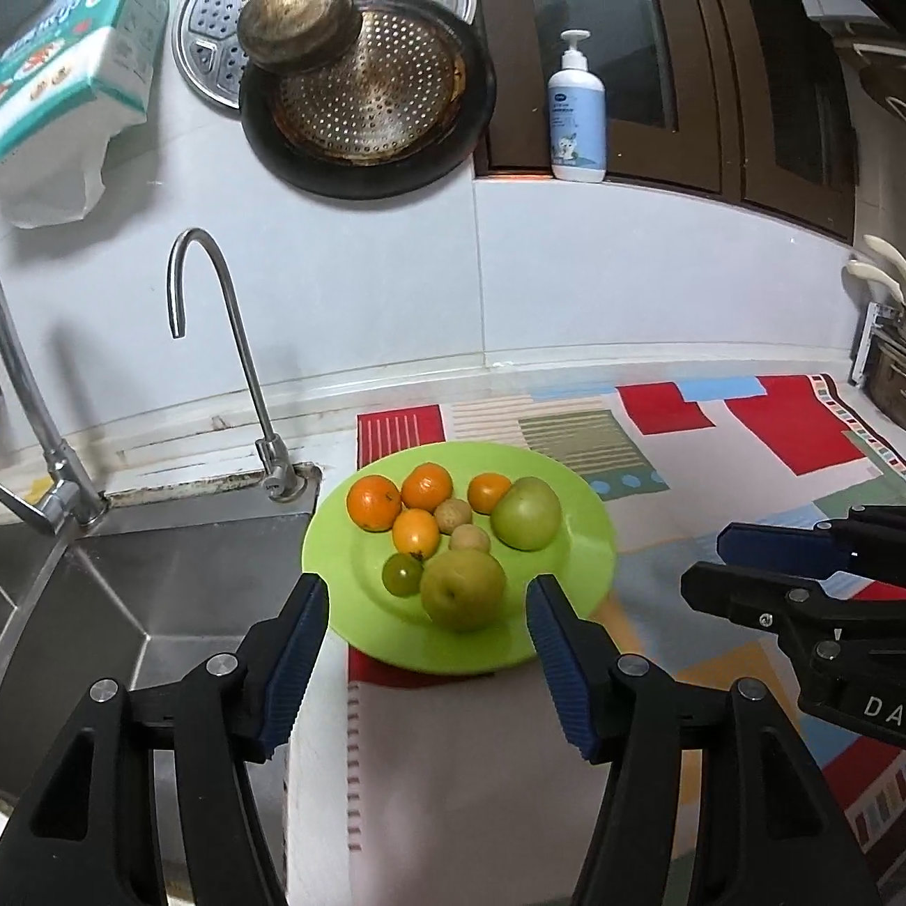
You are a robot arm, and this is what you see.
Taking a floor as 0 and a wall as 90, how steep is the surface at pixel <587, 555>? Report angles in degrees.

Approx. 17°.

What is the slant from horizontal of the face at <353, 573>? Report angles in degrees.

Approx. 20°.

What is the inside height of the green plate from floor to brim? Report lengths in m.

Approx. 0.014 m.

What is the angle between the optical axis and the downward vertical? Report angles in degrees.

Approx. 54°.

